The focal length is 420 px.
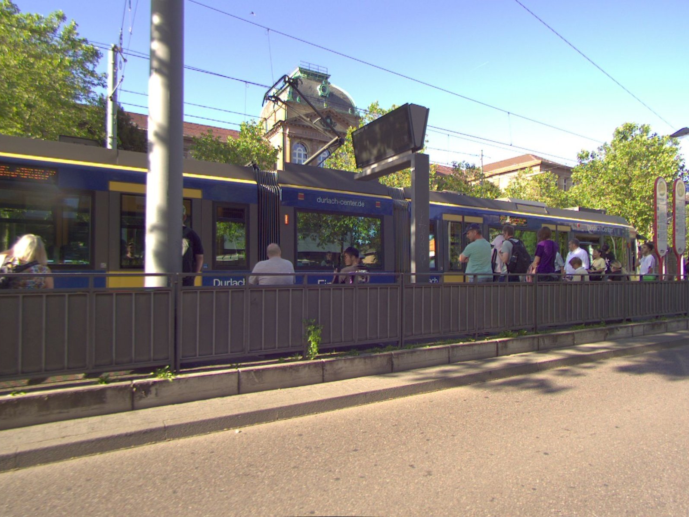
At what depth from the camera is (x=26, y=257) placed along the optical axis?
12.8ft

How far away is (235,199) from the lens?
26.9ft

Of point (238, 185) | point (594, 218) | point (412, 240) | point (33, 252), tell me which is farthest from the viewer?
point (594, 218)

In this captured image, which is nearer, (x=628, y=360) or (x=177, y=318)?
(x=177, y=318)

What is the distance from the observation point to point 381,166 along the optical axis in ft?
23.3

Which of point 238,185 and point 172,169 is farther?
point 238,185

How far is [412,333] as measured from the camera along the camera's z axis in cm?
574

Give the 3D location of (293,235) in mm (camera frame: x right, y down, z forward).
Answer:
(-1089, -468, 8912)

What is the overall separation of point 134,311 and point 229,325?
917 millimetres

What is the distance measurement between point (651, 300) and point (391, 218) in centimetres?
592

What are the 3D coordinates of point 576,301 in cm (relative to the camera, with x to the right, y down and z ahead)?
(422, 76, 782)

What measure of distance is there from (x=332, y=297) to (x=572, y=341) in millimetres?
4762

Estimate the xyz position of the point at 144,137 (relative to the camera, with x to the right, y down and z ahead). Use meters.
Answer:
(-2.00, -1.16, 4.19)

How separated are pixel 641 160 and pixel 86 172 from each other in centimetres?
3809

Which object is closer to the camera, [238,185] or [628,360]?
[628,360]

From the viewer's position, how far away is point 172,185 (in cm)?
428

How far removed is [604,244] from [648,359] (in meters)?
6.63

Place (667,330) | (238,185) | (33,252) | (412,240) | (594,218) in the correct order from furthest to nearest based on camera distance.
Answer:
(594,218) → (667,330) → (238,185) → (412,240) → (33,252)

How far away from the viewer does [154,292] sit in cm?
402

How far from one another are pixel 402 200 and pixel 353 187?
1363 mm

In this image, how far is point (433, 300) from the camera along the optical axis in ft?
19.5

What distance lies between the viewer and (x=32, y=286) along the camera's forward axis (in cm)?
387

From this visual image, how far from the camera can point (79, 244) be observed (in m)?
6.86
